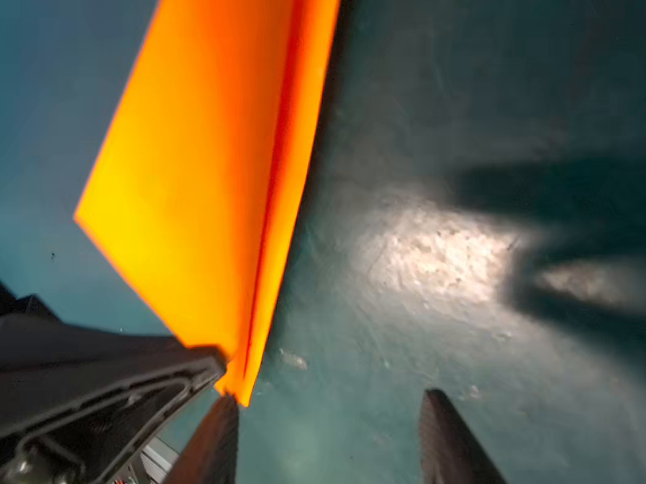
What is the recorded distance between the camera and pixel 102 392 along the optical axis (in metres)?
0.14

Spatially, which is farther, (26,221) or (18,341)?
(26,221)

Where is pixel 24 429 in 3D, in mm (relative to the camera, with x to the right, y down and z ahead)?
(-95, 55, 139)

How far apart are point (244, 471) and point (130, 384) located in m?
0.13

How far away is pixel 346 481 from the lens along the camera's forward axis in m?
0.19

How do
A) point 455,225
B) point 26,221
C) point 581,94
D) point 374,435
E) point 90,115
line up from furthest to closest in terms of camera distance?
point 26,221, point 90,115, point 374,435, point 455,225, point 581,94

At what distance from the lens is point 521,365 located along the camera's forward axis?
115 millimetres

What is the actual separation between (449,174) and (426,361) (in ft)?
0.19

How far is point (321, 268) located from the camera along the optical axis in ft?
0.49

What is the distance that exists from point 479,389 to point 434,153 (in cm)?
6.7

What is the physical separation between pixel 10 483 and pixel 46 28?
0.20 m

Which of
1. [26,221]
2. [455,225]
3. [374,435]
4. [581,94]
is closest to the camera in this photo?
[581,94]

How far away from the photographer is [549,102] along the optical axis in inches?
3.33

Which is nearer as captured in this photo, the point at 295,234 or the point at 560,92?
the point at 560,92

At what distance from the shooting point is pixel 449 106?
98 mm

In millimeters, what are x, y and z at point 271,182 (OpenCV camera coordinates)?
(-17, -19, 137)

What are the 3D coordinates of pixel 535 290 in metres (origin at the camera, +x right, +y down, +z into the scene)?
(0.052, 0.010, 0.104)

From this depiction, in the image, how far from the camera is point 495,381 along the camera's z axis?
0.402ft

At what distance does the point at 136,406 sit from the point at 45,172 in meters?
0.22

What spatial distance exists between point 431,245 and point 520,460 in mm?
64

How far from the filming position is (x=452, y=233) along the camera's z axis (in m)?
0.11

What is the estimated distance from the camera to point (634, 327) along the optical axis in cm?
9.4

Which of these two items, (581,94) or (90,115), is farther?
(90,115)
